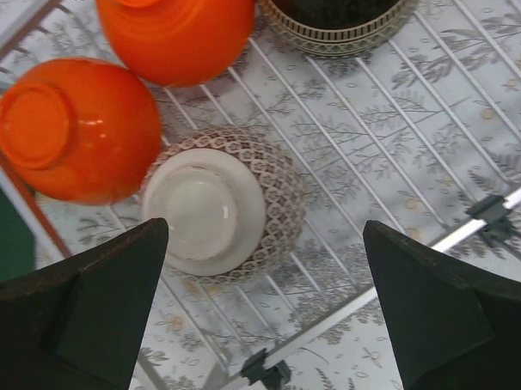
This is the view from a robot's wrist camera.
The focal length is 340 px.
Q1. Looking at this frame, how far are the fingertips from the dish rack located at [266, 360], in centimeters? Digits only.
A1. 11.9

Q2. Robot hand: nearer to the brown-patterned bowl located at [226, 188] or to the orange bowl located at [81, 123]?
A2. brown-patterned bowl

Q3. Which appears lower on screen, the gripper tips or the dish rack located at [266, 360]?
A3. the dish rack located at [266, 360]

